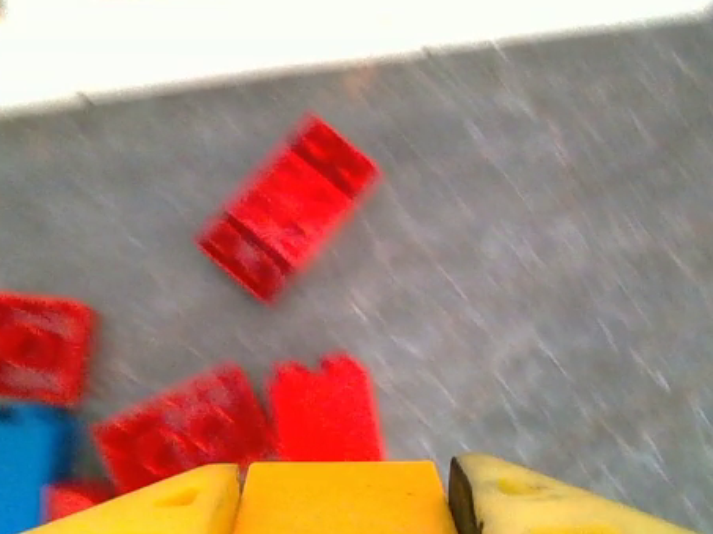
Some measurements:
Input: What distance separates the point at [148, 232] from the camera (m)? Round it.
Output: roughly 0.23m
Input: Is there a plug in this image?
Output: no
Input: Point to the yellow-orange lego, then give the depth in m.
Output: [347, 525], 0.09m
